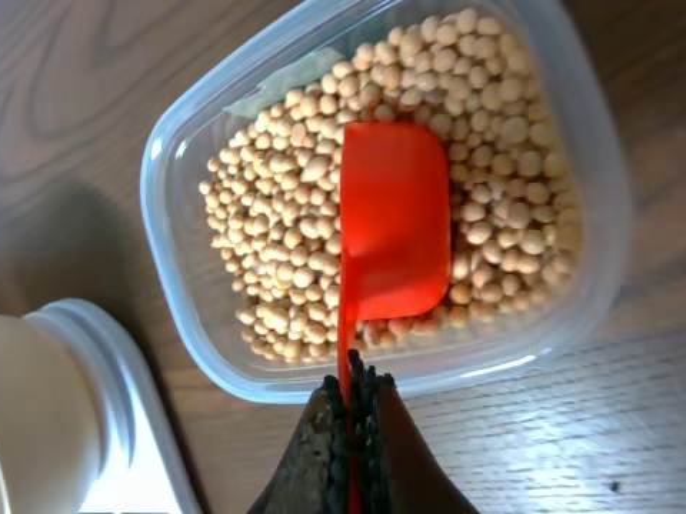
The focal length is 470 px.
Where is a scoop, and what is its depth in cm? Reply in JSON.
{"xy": [395, 206], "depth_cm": 12.7}
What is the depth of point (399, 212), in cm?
12.7
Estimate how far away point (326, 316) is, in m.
0.167
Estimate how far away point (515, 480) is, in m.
0.199
